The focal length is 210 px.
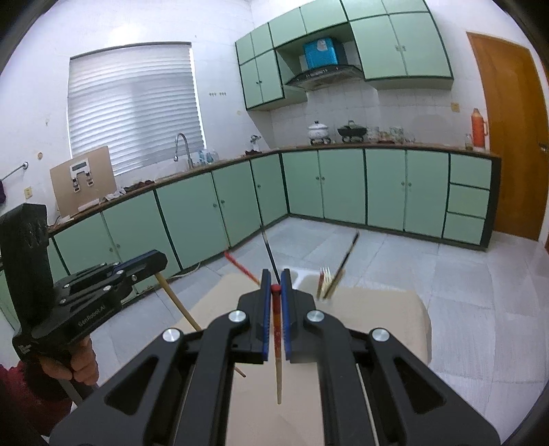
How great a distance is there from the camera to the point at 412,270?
118.6 centimetres

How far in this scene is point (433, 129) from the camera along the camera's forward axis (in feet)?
4.673

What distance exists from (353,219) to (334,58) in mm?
1622

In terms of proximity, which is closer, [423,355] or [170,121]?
[423,355]

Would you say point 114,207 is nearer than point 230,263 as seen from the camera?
Yes

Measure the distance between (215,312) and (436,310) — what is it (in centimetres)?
111.7

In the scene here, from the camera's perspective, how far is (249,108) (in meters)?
2.309

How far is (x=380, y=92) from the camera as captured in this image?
1625 mm

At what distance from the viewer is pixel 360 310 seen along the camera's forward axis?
42.7cm

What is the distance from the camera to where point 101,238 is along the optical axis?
3.461 ft

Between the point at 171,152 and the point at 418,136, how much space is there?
2429mm

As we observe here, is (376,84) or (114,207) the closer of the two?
(114,207)

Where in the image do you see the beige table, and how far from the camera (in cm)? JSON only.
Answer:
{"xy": [377, 319], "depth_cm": 39.0}

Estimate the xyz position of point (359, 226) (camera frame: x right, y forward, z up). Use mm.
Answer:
(784, 1879, -13)

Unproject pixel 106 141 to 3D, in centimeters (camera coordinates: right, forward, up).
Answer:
(-150.6, 131.4, 74.1)

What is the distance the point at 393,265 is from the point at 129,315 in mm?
1932

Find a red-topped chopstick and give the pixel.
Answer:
[277,347]

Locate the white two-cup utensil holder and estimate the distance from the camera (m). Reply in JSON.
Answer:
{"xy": [305, 274], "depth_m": 0.405}

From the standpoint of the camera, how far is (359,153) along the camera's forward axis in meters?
1.595

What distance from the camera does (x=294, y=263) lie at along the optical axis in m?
1.561
